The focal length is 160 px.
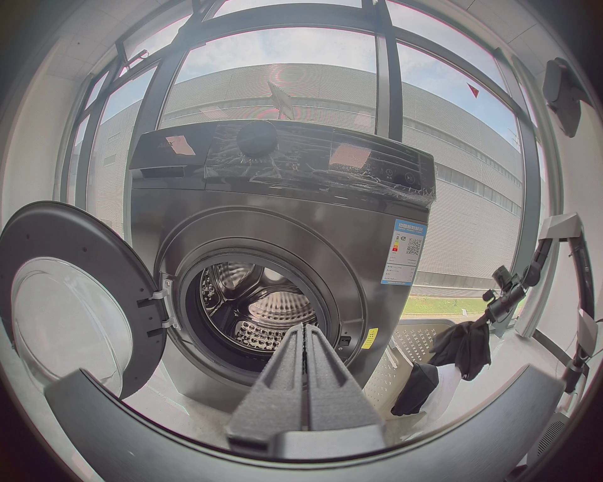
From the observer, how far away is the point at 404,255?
0.795 feet

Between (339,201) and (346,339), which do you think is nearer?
(339,201)

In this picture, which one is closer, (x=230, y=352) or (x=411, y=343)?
(x=230, y=352)

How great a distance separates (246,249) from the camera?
255mm

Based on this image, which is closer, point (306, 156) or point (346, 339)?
point (306, 156)

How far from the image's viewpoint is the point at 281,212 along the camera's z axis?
23.6 cm

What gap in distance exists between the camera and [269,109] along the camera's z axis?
71.2cm

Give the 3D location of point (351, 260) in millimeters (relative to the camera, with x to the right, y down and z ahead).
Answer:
(80, 30, 247)

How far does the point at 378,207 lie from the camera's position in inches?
8.93

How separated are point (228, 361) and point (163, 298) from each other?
0.211 meters

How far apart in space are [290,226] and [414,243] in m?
0.205

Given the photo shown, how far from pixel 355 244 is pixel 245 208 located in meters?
0.176

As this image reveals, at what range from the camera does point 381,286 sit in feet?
0.833

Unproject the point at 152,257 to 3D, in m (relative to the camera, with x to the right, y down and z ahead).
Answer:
(-0.307, 0.034, 0.265)

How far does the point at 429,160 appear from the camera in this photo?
21.4 cm

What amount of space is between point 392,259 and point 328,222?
12.4cm

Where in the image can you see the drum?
(257,307)

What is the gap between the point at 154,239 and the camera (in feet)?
0.838
